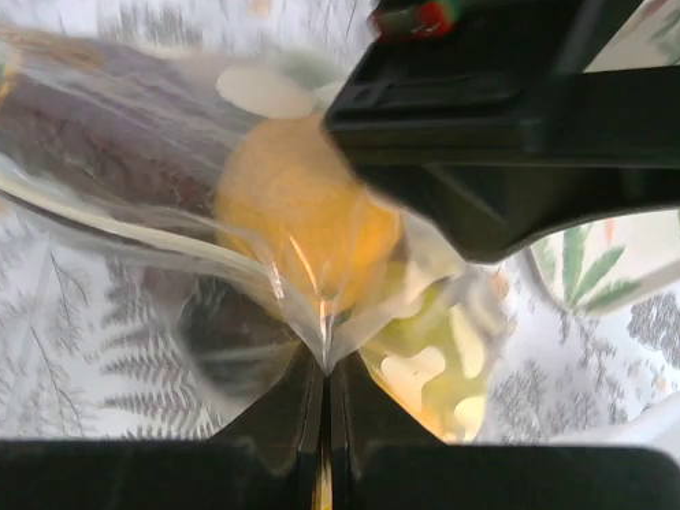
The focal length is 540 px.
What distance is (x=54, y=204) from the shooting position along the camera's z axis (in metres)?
0.279

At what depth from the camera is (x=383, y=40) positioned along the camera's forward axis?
0.132 meters

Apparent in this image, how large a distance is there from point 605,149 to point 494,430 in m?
0.297

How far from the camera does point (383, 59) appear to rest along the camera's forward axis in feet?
0.421

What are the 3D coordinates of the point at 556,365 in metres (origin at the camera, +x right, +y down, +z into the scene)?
(0.150, 0.077, 0.370)

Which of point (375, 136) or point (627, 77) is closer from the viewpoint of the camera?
point (627, 77)

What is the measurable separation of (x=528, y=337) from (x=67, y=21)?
0.345 meters

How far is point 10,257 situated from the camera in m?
0.279

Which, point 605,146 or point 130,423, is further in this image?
point 130,423

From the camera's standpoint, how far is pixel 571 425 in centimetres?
36.8

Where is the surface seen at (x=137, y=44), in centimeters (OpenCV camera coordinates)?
(-11.7, -12.2, 31.3)

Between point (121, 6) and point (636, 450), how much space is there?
35.3cm

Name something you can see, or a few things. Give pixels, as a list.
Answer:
- bag (158, 177)

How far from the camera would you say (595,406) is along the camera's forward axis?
1.234 ft

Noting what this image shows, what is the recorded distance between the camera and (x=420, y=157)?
117mm

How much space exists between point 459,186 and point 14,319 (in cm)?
24.6

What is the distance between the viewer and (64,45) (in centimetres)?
30.0

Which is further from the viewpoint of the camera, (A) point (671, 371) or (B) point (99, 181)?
(A) point (671, 371)
